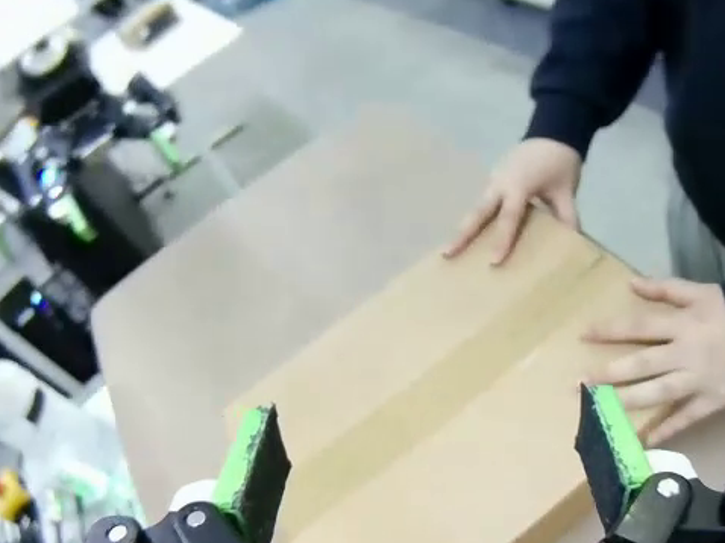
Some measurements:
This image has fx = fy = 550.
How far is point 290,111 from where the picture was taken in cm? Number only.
256.0
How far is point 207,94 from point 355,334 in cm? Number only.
288.5
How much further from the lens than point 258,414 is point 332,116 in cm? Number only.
227.0
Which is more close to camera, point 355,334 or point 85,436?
point 355,334
